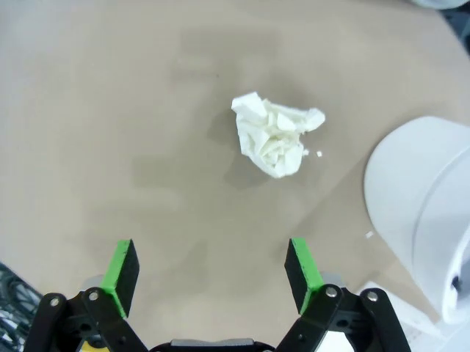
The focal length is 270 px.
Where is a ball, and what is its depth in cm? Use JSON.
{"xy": [275, 139], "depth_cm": 19.6}
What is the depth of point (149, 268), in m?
0.274
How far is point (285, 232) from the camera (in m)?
0.259
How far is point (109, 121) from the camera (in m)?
0.214
